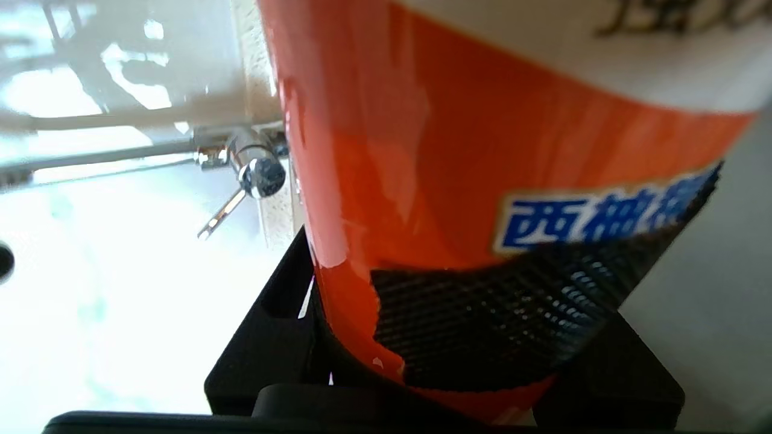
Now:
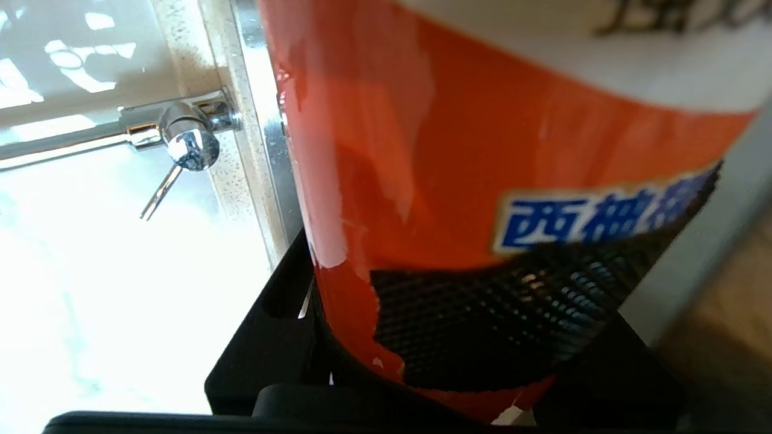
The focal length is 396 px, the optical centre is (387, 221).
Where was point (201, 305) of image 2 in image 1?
[226, 324]
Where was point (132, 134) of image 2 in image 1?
[200, 153]
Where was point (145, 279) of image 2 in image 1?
[177, 294]
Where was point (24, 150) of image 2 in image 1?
[97, 161]
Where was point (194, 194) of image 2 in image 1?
[239, 215]
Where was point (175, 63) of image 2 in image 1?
[247, 89]
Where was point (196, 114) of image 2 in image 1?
[263, 141]
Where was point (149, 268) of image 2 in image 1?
[183, 283]
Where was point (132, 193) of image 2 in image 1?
[181, 208]
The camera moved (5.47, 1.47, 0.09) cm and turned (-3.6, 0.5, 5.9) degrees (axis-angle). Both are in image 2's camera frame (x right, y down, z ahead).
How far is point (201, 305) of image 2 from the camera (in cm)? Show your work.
Match in image 1: (226, 324)
Lens distortion: small
Corrected for the turn = (226, 324) rotated by (3.6, -0.5, -5.9) degrees = (235, 314)
Parallax in x = 235 - 201 = 34 px
Pixels from centre = 235 - 387 = -152 px
Depth = (focal length * move right - pixels from centre * move ahead) / parallax = (396 * 5.47 - (-152) * 0.09) / 34 = (2166.12 - (-13.68)) / 34 = 2179.8 / 34 = 64.1 cm
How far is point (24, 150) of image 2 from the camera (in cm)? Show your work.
Match in image 1: (97, 161)
Lens distortion: small
Corrected for the turn = (97, 161) rotated by (3.6, -0.5, -5.9) degrees = (83, 166)
Parallax in x = 83 - 24 = 59 px
Pixels from centre = 83 - 387 = -304 px
Depth = (focal length * move right - pixels from centre * move ahead) / parallax = (396 * 5.47 - (-304) * 0.09) / 59 = (2166.12 - (-27.36)) / 59 = 2193.48 / 59 = 37.2 cm
